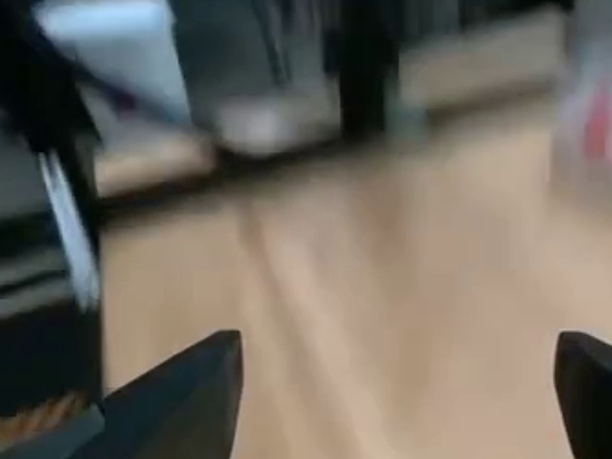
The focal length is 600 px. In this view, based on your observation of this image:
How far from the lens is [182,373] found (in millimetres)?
84

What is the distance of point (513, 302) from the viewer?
1.643ft

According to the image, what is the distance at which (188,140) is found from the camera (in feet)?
2.70

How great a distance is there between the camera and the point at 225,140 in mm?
795

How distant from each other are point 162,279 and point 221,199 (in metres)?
0.13

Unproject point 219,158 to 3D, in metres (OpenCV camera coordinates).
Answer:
(-0.109, -0.090, 0.771)

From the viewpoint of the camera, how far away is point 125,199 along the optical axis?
76.1 centimetres

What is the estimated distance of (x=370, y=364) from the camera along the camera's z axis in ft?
1.60

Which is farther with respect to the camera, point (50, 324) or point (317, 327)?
point (50, 324)

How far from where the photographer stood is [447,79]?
0.80 m

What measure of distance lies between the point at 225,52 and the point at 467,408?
2537mm

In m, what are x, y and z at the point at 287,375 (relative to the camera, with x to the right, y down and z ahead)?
(-0.015, 0.124, 0.500)

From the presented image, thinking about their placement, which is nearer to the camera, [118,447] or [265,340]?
[118,447]

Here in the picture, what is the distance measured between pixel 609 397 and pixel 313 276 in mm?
501

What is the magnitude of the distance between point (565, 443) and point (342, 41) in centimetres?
49.3

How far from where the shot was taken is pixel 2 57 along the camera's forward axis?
0.61 metres

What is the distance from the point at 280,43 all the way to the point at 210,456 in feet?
8.93

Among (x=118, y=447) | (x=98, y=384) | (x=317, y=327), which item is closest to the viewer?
(x=118, y=447)

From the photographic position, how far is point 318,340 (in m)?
0.52

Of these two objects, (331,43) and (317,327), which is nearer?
(317,327)

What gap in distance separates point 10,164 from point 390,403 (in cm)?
61.8

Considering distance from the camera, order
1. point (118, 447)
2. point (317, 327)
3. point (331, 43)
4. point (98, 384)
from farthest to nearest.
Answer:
point (331, 43), point (98, 384), point (317, 327), point (118, 447)

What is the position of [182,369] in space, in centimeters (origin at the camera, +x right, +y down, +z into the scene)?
(-1.7, 2.0, 8.4)
